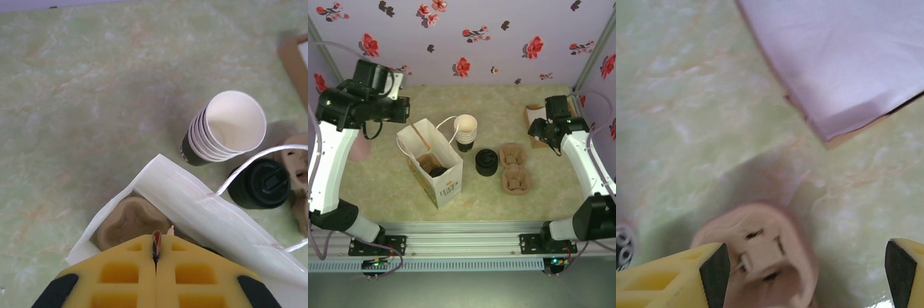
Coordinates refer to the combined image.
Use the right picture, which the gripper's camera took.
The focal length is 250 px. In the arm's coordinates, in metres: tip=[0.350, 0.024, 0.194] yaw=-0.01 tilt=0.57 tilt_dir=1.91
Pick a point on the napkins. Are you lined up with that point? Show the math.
Napkins: pixel (864, 58)
Going straight down, the gripper lands at: (842, 203)
Error right in the image ≈ 0.030 m
Error up in the image ≈ 0.148 m
Image right, in the arm's axes = (cos(yaw), sin(yaw)) = (cos(-0.01), sin(-0.01)) = (1.000, -0.010)
Image up, in the arm's axes = (-sin(yaw), cos(yaw)) = (0.010, 1.000)
Move = error right × image right + error up × image up = 0.030 × (1.000, -0.010) + 0.148 × (0.010, 1.000) = (0.031, 0.148) m
New position = tip + move = (0.350, 0.024) + (0.031, 0.148) = (0.381, 0.172) m
Distance to move = √(0.031² + 0.148²) = 0.151 m
Lined up (within 0.02 m)? 0.151 ≥ 0.02, so no
